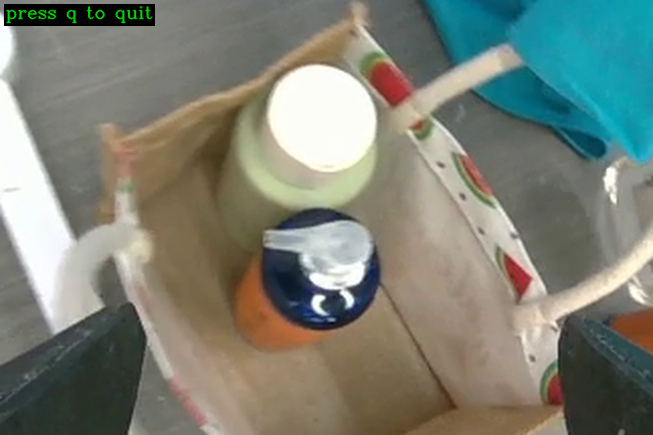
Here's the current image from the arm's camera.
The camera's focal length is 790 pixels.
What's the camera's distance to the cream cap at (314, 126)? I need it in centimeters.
34.2 cm.
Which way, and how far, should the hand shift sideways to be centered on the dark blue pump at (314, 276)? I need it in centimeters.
Left 1.7 cm.
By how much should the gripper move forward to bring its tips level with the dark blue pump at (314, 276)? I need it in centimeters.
11.2 cm.
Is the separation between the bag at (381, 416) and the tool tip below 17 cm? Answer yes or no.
No.
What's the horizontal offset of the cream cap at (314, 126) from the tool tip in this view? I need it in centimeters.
Left 1.8 cm.
